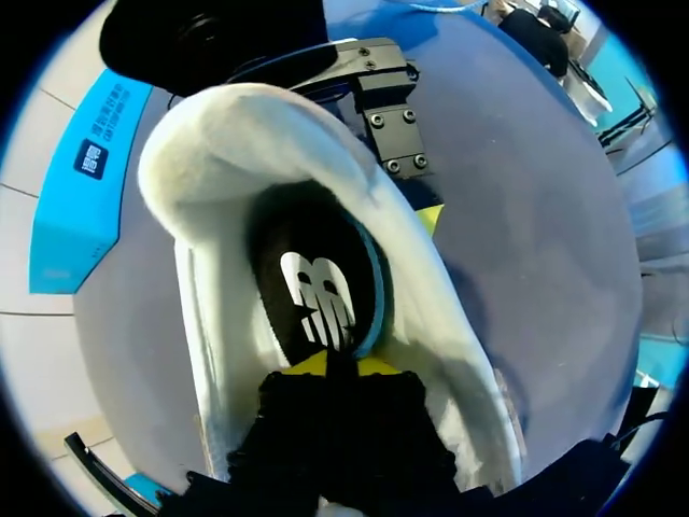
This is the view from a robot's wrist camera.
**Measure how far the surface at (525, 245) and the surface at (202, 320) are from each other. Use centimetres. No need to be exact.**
19 cm.

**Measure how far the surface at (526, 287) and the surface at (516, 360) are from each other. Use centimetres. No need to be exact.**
5 cm.

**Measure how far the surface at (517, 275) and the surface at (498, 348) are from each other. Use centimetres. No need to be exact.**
5 cm.

